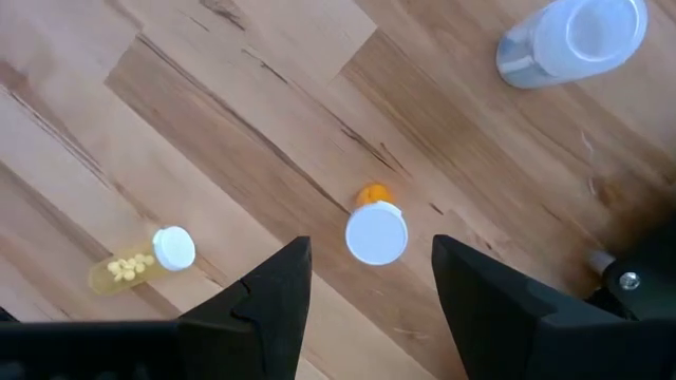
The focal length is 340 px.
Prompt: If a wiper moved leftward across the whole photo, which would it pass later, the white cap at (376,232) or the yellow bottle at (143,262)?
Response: The yellow bottle.

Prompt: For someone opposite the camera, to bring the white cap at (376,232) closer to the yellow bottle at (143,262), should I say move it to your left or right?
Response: Right.

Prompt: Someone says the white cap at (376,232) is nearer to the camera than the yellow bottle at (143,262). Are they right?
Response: Yes.

